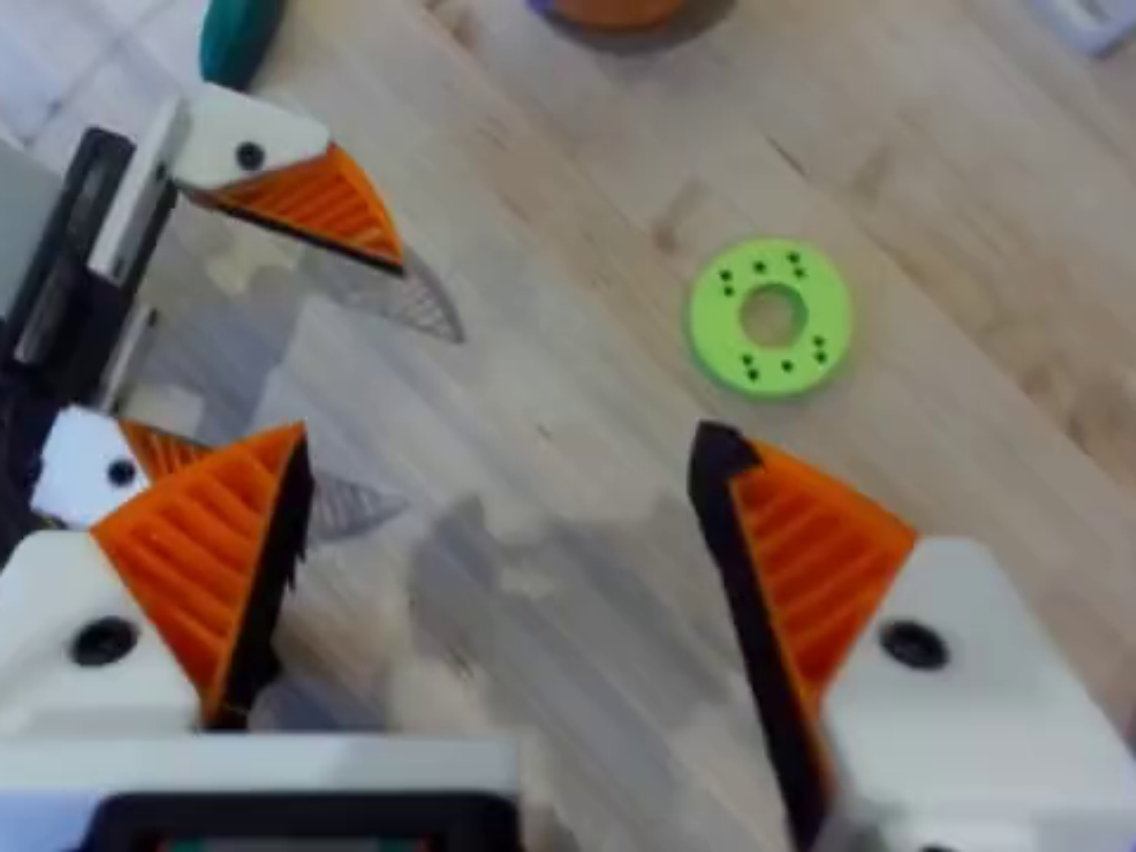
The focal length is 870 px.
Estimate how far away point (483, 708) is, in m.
0.48
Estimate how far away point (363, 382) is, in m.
0.50
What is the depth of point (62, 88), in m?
0.52
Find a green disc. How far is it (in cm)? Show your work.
Pixel: (765, 270)
Opposite edges: (687, 318), (850, 318)
Size in pixels = 850 - 687 = 163 px
Physical size ≈ 8.8 cm
Depth = focal length · physical size / size in pixels = 870 · 8.8 / 163 = 47.0 cm
